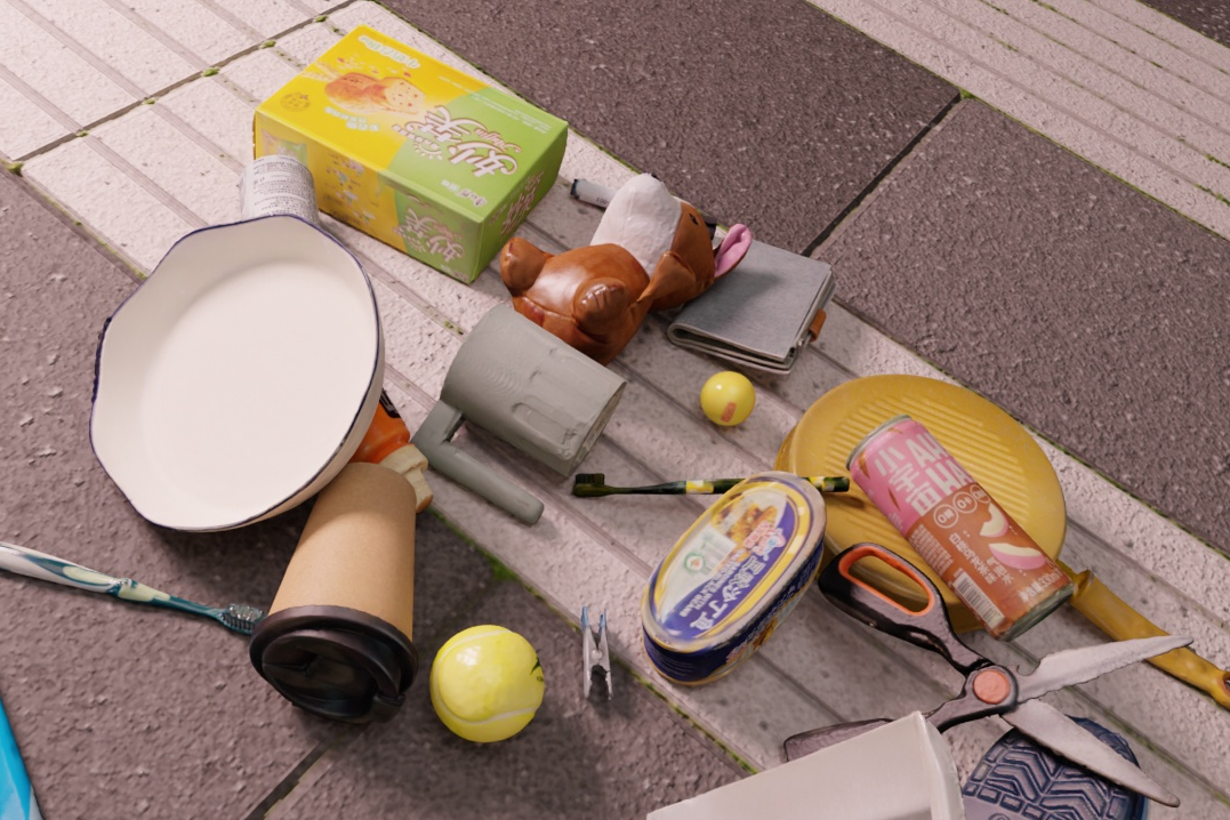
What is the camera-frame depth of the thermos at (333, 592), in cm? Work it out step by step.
Opposite edges: (407, 479), (300, 707)
Physical size parallel to the image plane ≈ 14.7 cm
Size in pixels = √((407 − 300)² + (707 − 479)²) = 252 px
Focal length ≈ 1050 px
Distance = focal length × physical size ÷ size in pixels = 1050 × 14.7 ÷ 252 = 61.2 cm
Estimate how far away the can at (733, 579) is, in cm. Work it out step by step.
Opposite edges: (810, 483), (658, 672)
Physical size parallel to the image plane ≈ 15.3 cm
Size in pixels = √((810 − 658)² + (672 − 483)²) = 243 px
Distance = focal length × physical size ÷ size in pixels = 1050 × 15.3 ÷ 243 = 66.1 cm
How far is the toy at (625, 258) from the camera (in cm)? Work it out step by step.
Opposite edges: (499, 268), (751, 238)
Physical size parallel to the image plane ≈ 19.3 cm
Size in pixels = √((751 − 499)² + (268 − 238)²) = 254 px
Distance = focal length × physical size ÷ size in pixels = 1050 × 19.3 ÷ 254 = 79.8 cm
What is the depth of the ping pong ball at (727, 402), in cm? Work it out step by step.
Opposite edges: (727, 370), (727, 427)
Physical size parallel to the image plane ≈ 4.2 cm
Size in pixels = 427 − 370 = 57 px
Distance = focal length × physical size ÷ size in pixels = 1050 × 4.2 ÷ 57 = 77.4 cm
